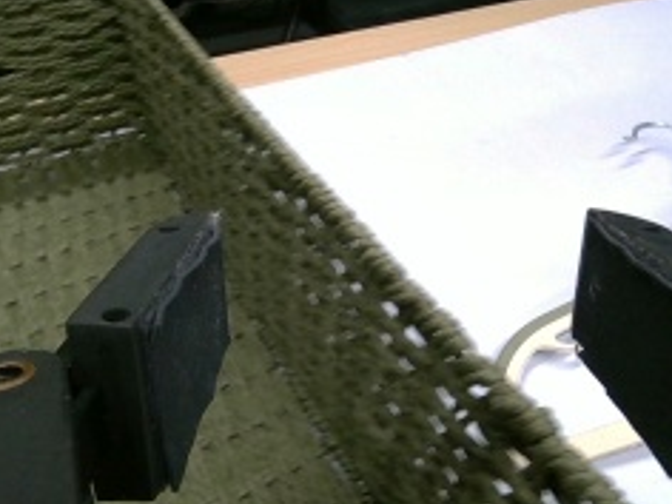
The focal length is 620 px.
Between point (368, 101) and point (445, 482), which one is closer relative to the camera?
point (445, 482)

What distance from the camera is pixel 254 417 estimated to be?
260 mm

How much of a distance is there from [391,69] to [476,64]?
7.6cm

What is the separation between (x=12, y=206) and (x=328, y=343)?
24.0 cm

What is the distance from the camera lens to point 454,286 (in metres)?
0.330

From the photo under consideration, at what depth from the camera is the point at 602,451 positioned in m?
0.258

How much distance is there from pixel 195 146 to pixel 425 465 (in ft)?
0.632

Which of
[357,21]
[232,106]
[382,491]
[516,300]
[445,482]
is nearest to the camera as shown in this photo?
[445,482]

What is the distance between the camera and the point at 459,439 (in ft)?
0.514

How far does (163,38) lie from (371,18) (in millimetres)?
951

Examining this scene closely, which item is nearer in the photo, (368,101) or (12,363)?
(12,363)

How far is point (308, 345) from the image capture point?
0.781 feet

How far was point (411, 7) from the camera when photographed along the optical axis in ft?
3.961

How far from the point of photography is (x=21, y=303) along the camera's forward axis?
1.013ft

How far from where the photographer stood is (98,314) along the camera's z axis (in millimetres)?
75

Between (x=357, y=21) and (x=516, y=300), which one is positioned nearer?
(x=516, y=300)

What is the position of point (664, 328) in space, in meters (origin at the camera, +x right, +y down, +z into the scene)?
(0.045, 0.011, 0.083)

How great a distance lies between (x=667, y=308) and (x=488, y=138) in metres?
0.372

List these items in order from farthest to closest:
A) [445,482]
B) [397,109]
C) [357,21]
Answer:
[357,21] → [397,109] → [445,482]

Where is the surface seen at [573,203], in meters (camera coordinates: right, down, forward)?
(0.151, -0.031, 0.385)

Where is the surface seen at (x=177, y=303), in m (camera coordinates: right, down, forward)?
(-0.021, 0.007, 0.084)

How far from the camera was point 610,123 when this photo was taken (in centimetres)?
45.7

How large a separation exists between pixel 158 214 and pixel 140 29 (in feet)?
0.329
